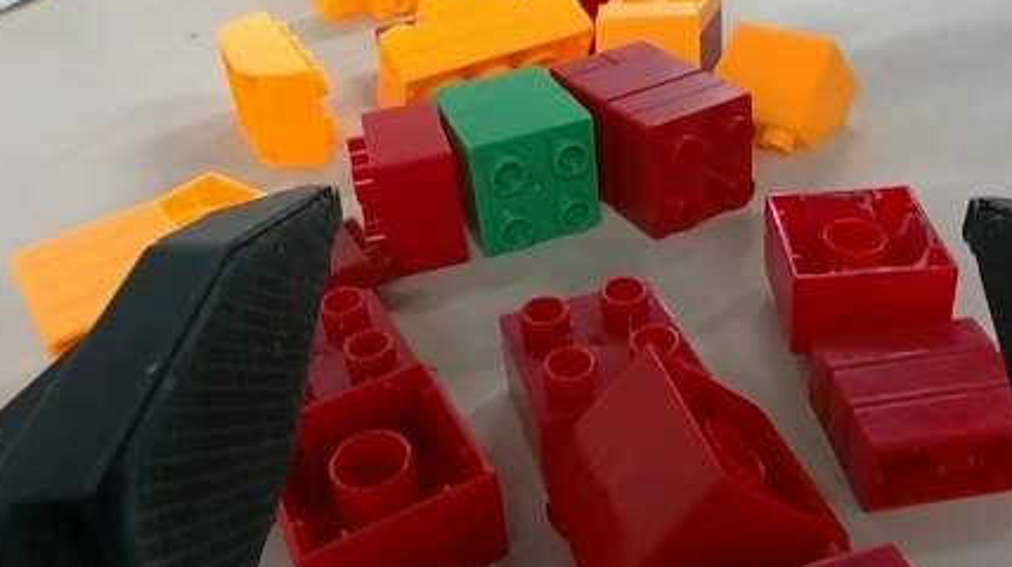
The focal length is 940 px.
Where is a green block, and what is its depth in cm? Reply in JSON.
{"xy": [523, 138], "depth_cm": 20.5}
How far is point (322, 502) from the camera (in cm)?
13.6
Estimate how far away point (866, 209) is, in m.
0.19
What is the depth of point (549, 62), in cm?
26.5
